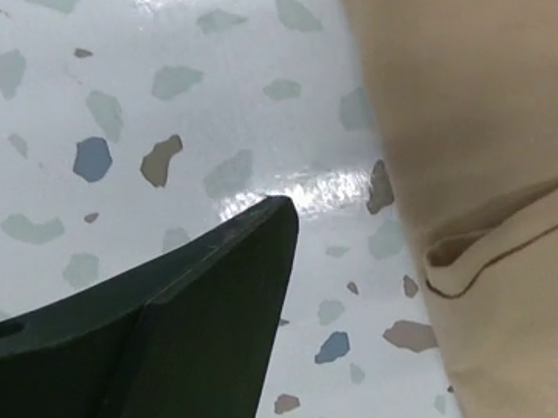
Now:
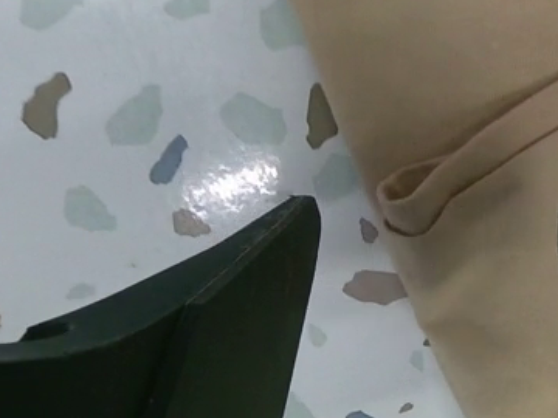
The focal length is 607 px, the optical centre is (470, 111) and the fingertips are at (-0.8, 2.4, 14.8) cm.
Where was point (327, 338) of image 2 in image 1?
[365, 376]
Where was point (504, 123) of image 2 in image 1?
[535, 207]
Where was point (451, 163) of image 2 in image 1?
[488, 238]
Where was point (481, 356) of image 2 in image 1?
[499, 406]
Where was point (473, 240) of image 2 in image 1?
[502, 306]
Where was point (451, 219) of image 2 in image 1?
[484, 285]
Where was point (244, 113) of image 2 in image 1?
[317, 180]
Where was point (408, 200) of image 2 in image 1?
[449, 268]
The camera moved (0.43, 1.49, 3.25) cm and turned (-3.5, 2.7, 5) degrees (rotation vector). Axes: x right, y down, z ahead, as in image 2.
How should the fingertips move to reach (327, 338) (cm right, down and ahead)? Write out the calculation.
Same point in image 1: (365, 376)
Lens distortion: small
With the camera's turn undone = (365, 376) rotated by (3.5, -2.7, -5) degrees = (360, 344)
Shift in x = 360 - 327 = 33 px
Pixels from centre = 360 - 470 = -110 px
Depth = (focal length · move right - pixels from centre · move ahead) / shift = (607 · 0.43 - (-110) · 3.25) / 33 = (261.01 - (-357.5)) / 33 = 618.51 / 33 = 18.7 cm
Right of the camera = (x - centre x) · depth / focal length = (327 - 470) · 18.7 / 607 = -4.4 cm
Down from the camera = (y - centre y) · depth / focal length = (338 - 111) · 18.7 / 607 = 7.0 cm
From the fingertips = (right, down, depth) - fingertips = (-4.4, 7.0, 18.7) - (-0.8, 2.4, 14.8) = (-3.6, 4.6, 3.9) cm
If I closed now, would that point be between the fingertips? no
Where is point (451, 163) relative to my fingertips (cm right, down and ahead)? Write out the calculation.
Same point in image 1: (488, 238)
Lens distortion: small
With the camera's turn undone = (488, 238) rotated by (3.5, -2.7, -5) degrees = (469, 199)
Shift in y = 199 - 163 = 36 px
Pixels from centre = 199 - 111 = 88 px
Depth = (focal length · move down - pixels from centre · move ahead) / shift = (607 · 1.49 - 88 · 3.25) / 36 = (904.43 - 286) / 36 = 618.43 / 36 = 17.2 cm
Right of the camera = (x - centre x) · depth / focal length = (451 - 470) · 17.2 / 607 = -0.5 cm
Down from the camera = (y - centre y) · depth / focal length = (163 - 111) · 17.2 / 607 = 1.5 cm
From the fingertips = (right, down, depth) - fingertips = (-0.5, 1.5, 17.2) - (-0.8, 2.4, 14.8) = (0.3, -0.9, 2.4) cm
If I closed now, would that point be between the fingertips? no
